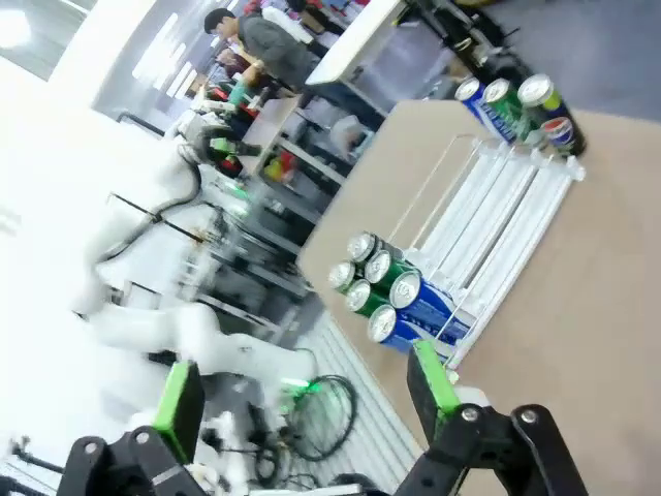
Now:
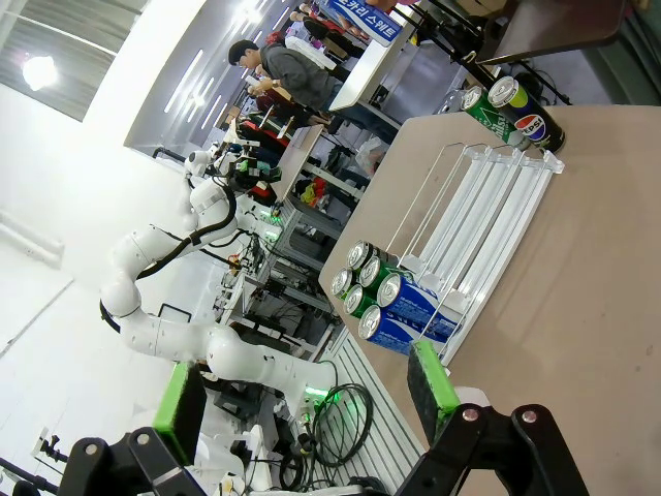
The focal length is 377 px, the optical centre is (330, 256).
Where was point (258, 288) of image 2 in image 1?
[223, 265]
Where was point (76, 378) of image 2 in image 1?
[34, 354]
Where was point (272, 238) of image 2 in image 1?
[238, 212]
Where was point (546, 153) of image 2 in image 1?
[571, 158]
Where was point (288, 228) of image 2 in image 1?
[254, 203]
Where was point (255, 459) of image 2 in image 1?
[228, 448]
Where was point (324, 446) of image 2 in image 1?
[305, 439]
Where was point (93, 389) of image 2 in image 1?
[51, 365]
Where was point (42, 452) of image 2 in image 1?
[14, 455]
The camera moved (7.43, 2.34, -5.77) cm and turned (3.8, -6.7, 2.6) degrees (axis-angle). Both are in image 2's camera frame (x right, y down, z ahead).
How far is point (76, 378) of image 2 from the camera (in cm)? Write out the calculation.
In image 1: (34, 354)
Lens distortion: too large to triangulate
Estimated depth ≈ 251.8 cm
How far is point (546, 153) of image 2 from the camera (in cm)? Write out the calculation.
In image 1: (571, 158)
Lens distortion: too large to triangulate
Estimated depth ≈ 48.2 cm
